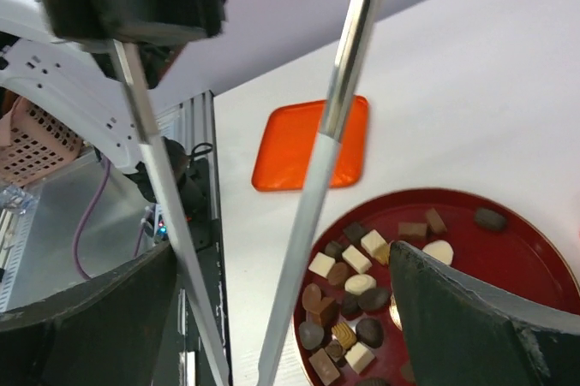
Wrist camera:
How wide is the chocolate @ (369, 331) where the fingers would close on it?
3.1 centimeters
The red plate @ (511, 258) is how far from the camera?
41.5 centimeters
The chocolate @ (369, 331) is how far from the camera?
41.7 centimeters
